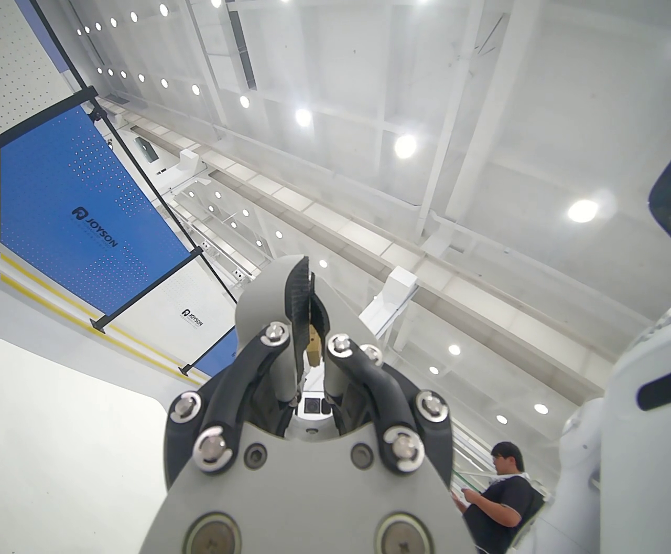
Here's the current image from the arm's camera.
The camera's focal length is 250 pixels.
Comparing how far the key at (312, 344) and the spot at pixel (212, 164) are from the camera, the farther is the spot at pixel (212, 164).
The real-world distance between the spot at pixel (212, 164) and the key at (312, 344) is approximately 7.70 m.
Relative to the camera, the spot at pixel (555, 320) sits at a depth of 3.62 m.
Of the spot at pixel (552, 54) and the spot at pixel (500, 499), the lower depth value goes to the spot at pixel (500, 499).
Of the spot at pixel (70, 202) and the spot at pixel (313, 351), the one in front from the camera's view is the spot at pixel (313, 351).
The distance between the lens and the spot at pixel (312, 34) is 3.39 m.
